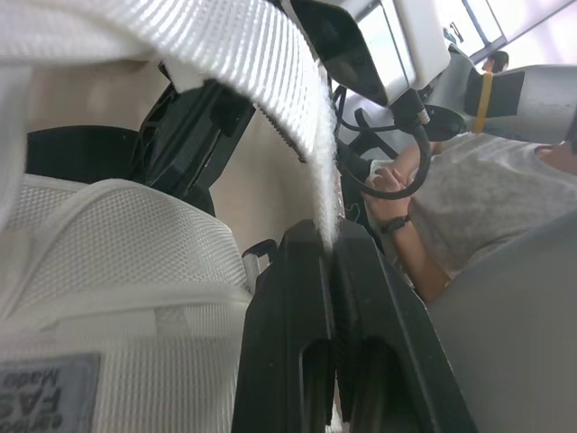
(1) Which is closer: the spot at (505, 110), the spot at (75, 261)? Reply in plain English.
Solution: Of the spot at (505, 110) and the spot at (75, 261), nearest the camera position is the spot at (75, 261).
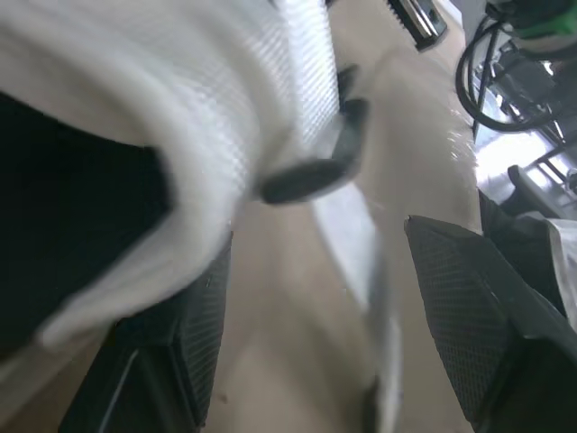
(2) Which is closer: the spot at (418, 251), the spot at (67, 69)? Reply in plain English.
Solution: Of the spot at (418, 251) and the spot at (67, 69), nearest the camera position is the spot at (67, 69).
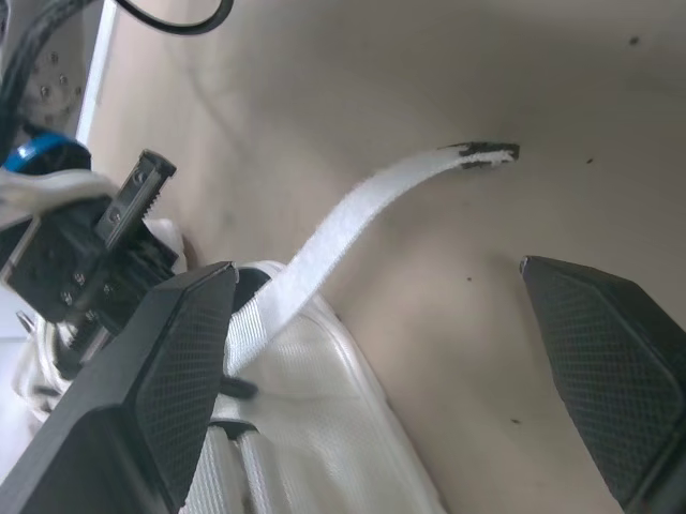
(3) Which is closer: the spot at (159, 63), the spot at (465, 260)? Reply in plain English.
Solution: Of the spot at (159, 63) and the spot at (465, 260), nearest the camera position is the spot at (465, 260).
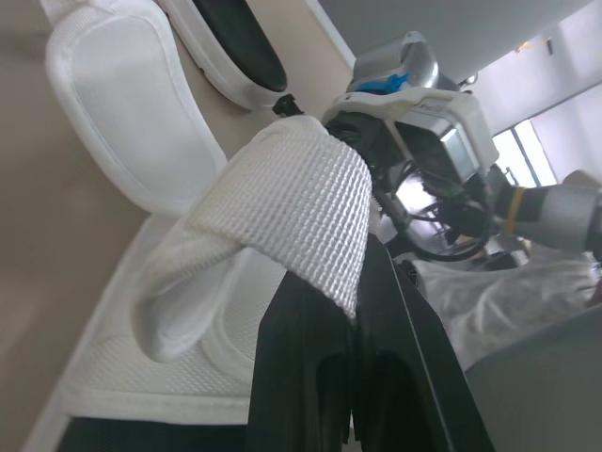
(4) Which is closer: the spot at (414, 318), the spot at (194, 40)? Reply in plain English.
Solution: Of the spot at (414, 318) and the spot at (194, 40), nearest the camera position is the spot at (414, 318).
